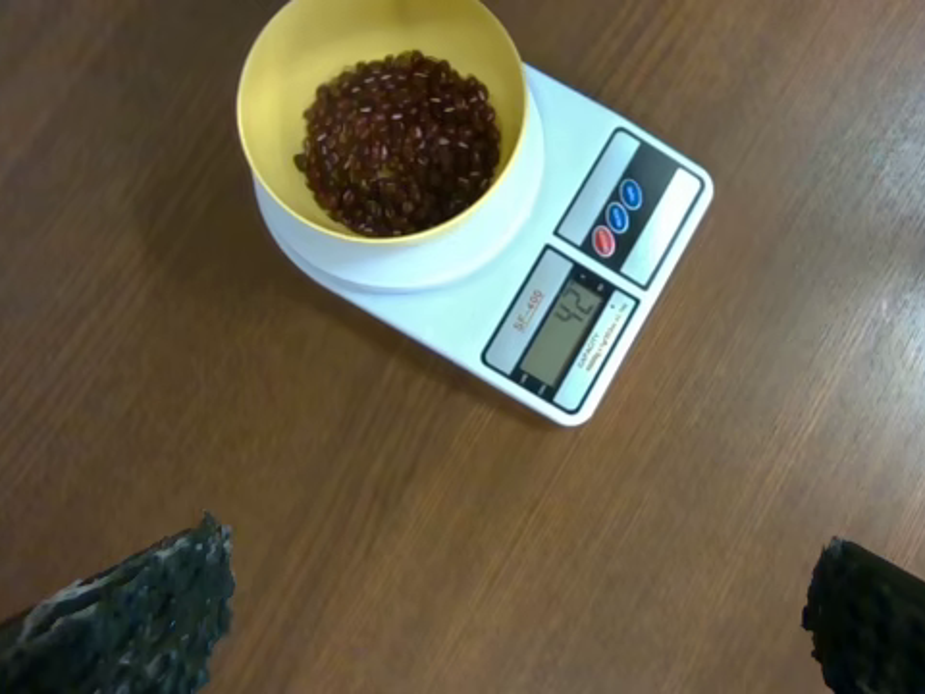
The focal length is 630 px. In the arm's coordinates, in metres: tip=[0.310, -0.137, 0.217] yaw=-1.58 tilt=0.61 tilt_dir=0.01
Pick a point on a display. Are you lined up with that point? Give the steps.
Display: pixel (575, 311)
Going straight down, the gripper lands at: (534, 481)
Offset right in the picture: about 0.019 m
Offset up in the picture: about 0.085 m
Picture right, in the arm's axes = (cos(yaw), sin(yaw)) = (cos(-1.58), sin(-1.58)) = (-0.009, -1.000)
Picture up, in the arm's axes = (-sin(yaw), cos(yaw)) = (1.000, -0.009)
Move = offset right * picture right + offset up * picture up = 0.019 * (-0.009, -1.000) + 0.085 * (1.000, -0.009) = (0.085, -0.020) m
Target = tip + move = (0.310, -0.137) + (0.085, -0.020) = (0.395, -0.157) m
Length of the move = sqrt(0.085^2 + (-0.020)^2) = 0.087 m
Lined up (within 0.02 m)? 0.087 >= 0.02, so no
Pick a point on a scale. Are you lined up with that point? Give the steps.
Scale: pixel (523, 295)
Going straight down, the gripper lands at: (534, 481)
Offset right in the picture: about -0.007 m
Offset up in the picture: about 0.092 m
Picture right, in the arm's axes = (cos(yaw), sin(yaw)) = (cos(-1.58), sin(-1.58)) = (-0.009, -1.000)
Picture up, in the arm's axes = (-sin(yaw), cos(yaw)) = (1.000, -0.009)
Move = offset right * picture right + offset up * picture up = -0.007 * (-0.009, -1.000) + 0.092 * (1.000, -0.009) = (0.092, 0.006) m
Target = tip + move = (0.310, -0.137) + (0.092, 0.006) = (0.402, -0.131) m
Length of the move = sqrt(0.092^2 + 0.006^2) = 0.092 m
Lined up (within 0.02 m)? 0.092 >= 0.02, so no
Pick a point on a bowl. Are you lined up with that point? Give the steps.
Bowl: pixel (326, 35)
Going straight down, the gripper lands at: (534, 481)
Offset right in the picture: about -0.095 m
Offset up in the picture: about 0.200 m
Picture right, in the arm's axes = (cos(yaw), sin(yaw)) = (cos(-1.58), sin(-1.58)) = (-0.009, -1.000)
Picture up, in the arm's axes = (-sin(yaw), cos(yaw)) = (1.000, -0.009)
Move = offset right * picture right + offset up * picture up = -0.095 * (-0.009, -1.000) + 0.200 * (1.000, -0.009) = (0.201, 0.093) m
Target = tip + move = (0.310, -0.137) + (0.201, 0.093) = (0.511, -0.044) m
Length of the move = sqrt(0.201^2 + 0.093^2) = 0.221 m
Lined up (within 0.02 m)? 0.221 >= 0.02, so no
